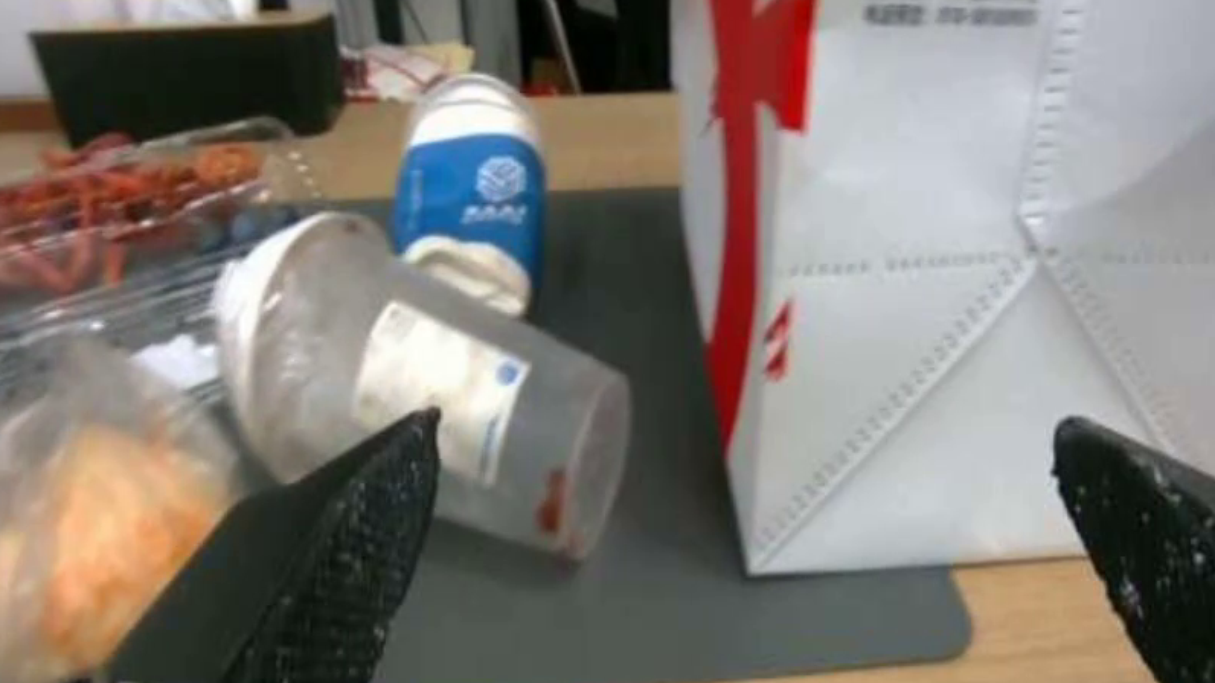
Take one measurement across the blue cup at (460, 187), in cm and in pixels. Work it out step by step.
Real span ≈ 9.0 cm
Edges: (397, 179), (545, 199)
Apparent span = sqrt((545 - 397)^2 + (199 - 179)^2) = 149 px
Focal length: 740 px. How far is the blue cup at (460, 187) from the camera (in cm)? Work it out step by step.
Depth = focal length * real span / apparent span = 740 * 9.0 / 149 = 44.7 cm
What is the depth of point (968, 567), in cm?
28.7
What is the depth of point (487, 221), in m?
0.433
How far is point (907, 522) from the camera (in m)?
0.275
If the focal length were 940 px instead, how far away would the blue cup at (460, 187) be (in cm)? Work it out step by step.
Depth = focal length * real span / apparent span = 940 * 9.0 / 149 = 56.8 cm
